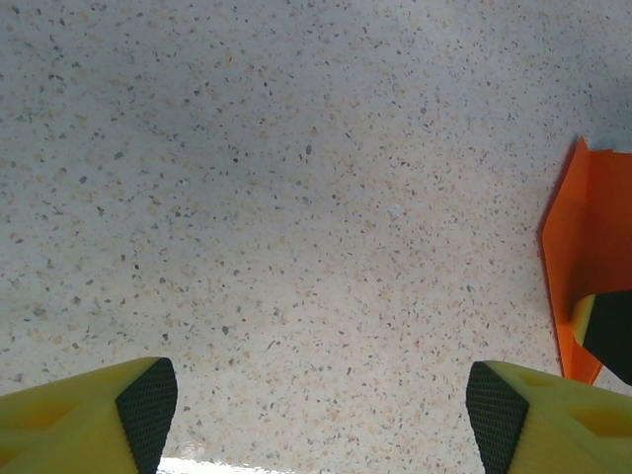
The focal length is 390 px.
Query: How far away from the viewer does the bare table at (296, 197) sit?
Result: Approx. 20.9 cm.
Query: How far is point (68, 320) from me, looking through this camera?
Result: Approx. 16.6 cm.
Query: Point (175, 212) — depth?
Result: Approx. 18.5 cm.
